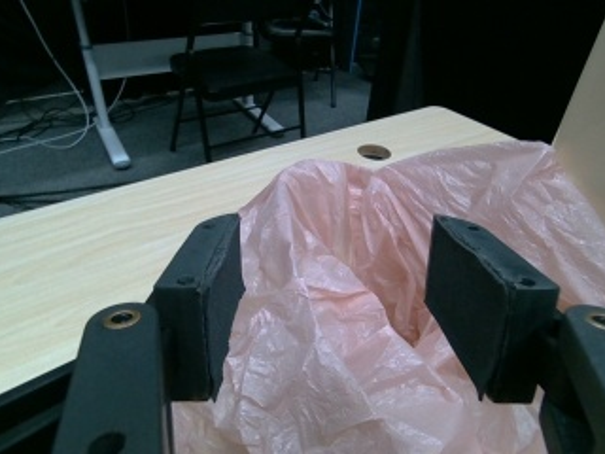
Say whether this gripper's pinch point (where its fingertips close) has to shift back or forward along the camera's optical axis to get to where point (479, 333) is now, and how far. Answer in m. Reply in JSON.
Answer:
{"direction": "back", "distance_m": 0.029}

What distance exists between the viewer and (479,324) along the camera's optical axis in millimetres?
84

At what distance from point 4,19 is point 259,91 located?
1.168 meters

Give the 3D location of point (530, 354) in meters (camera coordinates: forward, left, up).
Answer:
(0.076, -0.042, -0.024)

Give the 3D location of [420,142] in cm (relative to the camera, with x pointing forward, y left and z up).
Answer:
(64.9, -18.7, 13.3)

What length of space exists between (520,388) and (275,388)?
0.080 m

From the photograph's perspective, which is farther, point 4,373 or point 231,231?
point 4,373

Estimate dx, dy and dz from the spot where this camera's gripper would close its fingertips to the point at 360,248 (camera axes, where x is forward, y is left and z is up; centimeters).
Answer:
(13.8, -2.6, -0.7)

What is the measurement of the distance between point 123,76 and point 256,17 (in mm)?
839

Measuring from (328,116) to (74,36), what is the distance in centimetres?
125.0

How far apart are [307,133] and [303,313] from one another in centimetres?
195.8

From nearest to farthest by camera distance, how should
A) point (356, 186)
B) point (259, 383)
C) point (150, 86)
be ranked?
1. point (259, 383)
2. point (356, 186)
3. point (150, 86)

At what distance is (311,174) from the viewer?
10.13 inches

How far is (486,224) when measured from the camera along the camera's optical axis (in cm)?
19.2

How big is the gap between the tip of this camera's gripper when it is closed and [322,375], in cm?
4.5

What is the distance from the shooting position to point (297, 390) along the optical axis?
0.132 meters

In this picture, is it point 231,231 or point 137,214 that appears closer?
point 231,231

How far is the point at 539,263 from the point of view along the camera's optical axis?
178mm

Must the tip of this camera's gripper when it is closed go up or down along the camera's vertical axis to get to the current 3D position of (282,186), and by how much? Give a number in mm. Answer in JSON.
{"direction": "up", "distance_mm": 29}

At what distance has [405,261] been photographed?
23.2 cm

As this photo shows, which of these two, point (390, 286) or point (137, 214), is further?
point (137, 214)

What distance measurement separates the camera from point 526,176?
0.188 m

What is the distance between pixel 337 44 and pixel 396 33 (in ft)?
2.887

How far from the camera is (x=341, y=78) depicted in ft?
8.888

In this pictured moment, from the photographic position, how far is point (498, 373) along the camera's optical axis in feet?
0.256

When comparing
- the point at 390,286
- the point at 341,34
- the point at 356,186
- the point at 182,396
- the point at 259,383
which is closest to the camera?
the point at 182,396

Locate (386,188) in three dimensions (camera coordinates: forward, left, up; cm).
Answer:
(24.9, -5.1, 2.4)
